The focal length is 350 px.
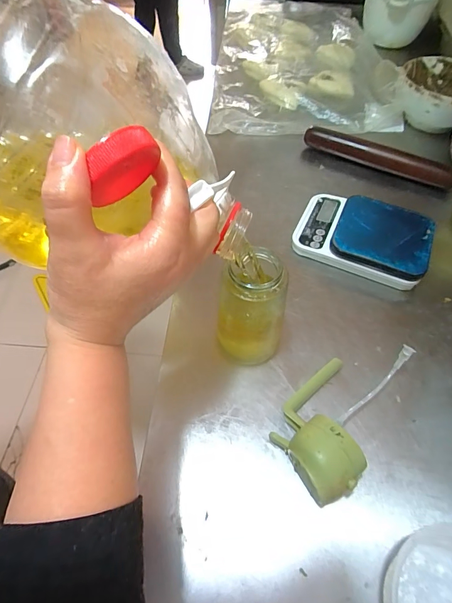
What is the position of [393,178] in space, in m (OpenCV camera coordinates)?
(0.302, -0.222, 0.635)

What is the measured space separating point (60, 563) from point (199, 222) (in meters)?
0.201

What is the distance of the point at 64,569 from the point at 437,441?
0.368 metres

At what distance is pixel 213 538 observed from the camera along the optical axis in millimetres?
325

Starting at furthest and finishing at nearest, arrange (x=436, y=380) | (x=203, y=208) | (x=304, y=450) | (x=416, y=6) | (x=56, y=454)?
(x=416, y=6) > (x=436, y=380) > (x=304, y=450) > (x=203, y=208) > (x=56, y=454)

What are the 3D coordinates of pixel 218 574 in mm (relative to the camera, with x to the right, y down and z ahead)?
(-6, 238, 309)

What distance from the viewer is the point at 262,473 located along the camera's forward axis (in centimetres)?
35.6

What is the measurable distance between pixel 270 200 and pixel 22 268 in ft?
4.594

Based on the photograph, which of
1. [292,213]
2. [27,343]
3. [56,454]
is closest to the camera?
[56,454]

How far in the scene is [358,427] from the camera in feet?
1.263

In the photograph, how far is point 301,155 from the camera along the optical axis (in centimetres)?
68.4

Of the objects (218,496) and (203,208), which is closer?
(203,208)

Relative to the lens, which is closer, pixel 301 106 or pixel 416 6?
pixel 301 106

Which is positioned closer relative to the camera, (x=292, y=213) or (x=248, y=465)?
(x=248, y=465)

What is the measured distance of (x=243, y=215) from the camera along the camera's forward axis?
296mm

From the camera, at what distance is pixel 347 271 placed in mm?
502

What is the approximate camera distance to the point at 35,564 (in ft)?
0.580

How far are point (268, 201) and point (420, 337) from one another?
314 millimetres

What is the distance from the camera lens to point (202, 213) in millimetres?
229

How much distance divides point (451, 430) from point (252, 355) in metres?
0.230

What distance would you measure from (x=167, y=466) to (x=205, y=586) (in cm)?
10.5

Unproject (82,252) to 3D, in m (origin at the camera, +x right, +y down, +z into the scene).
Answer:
(-0.071, -0.024, 0.174)

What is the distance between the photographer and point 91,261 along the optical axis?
0.582ft
